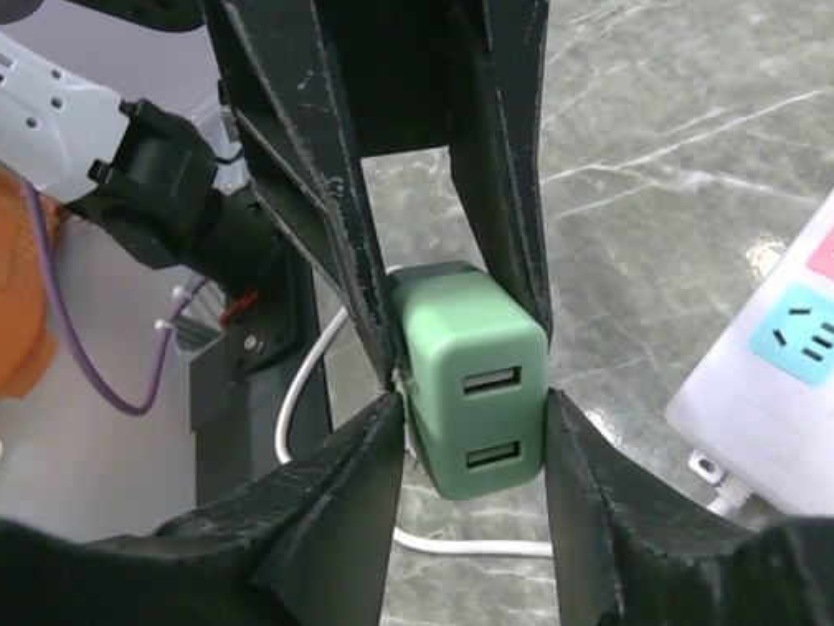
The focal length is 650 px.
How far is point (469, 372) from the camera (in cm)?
12.7
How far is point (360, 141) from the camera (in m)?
0.163
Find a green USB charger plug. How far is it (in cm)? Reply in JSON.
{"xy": [476, 387], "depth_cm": 13.0}
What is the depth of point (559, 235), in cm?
38.1
